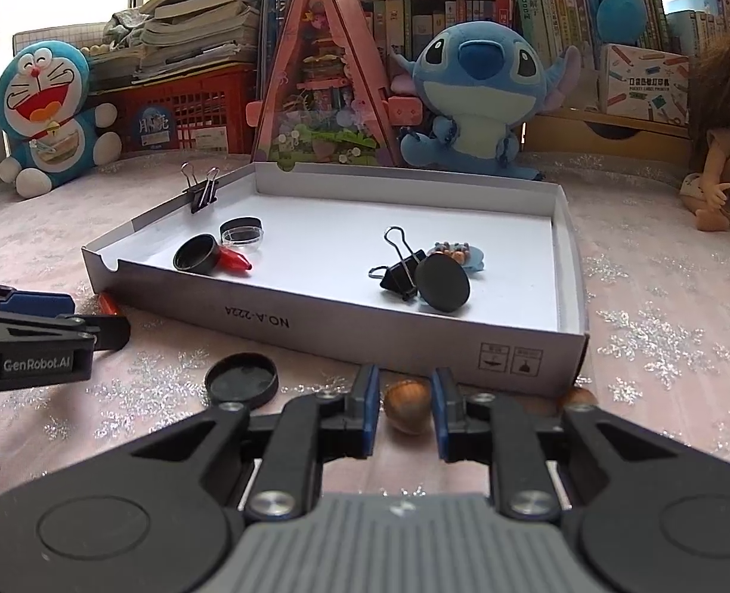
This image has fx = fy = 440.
> Estimate depth: pixel (x=421, y=62).
0.441 m or so.
> Camera-to-hazelnut at (x=408, y=405) range?
The hazelnut at (x=408, y=405) sits about 0.154 m away.
> Which object lies further away from the lens, pixel (x=257, y=42) or pixel (x=537, y=362)?
My answer is pixel (x=257, y=42).
> Checking: how far is pixel (x=189, y=55) from my camera right now?
Pixel (x=189, y=55) sits about 0.548 m away.
> I'm wondering how far pixel (x=189, y=55) is from the hazelnut at (x=408, y=405).
Roughly 0.618 m.
